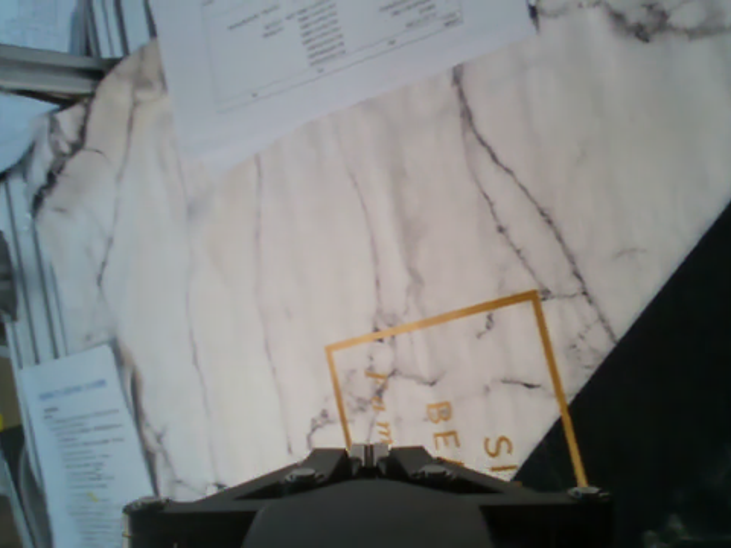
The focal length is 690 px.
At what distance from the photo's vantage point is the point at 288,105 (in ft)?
1.62

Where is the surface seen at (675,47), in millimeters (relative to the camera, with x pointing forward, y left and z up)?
(340, -154, 113)

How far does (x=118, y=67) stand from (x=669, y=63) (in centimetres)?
44.3

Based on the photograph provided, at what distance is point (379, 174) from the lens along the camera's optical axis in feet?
1.49

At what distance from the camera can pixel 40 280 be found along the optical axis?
723 mm

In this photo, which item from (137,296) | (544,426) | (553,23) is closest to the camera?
(553,23)

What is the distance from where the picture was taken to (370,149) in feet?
1.50

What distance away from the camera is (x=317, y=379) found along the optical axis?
50.8 centimetres

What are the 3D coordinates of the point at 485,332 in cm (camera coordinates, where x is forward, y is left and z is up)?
(42.0, -7.3, -3.6)

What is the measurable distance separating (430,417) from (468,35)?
240 mm

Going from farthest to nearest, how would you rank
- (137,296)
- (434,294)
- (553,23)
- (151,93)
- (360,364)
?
(137,296), (151,93), (360,364), (434,294), (553,23)

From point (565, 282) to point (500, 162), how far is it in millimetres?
80

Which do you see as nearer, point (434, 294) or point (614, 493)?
point (614, 493)

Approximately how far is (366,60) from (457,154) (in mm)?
93

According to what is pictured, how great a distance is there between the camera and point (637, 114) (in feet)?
1.16

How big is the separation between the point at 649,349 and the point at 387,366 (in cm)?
17.3

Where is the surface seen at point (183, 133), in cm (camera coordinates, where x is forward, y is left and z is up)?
(56.4, 14.8, 11.5)

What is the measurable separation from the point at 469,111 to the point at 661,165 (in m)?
0.12

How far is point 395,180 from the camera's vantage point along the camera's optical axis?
17.62 inches

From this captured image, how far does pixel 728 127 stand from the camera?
330 millimetres

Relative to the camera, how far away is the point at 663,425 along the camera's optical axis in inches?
14.25

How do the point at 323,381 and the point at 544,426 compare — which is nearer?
the point at 544,426

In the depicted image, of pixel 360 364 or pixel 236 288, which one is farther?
pixel 236 288
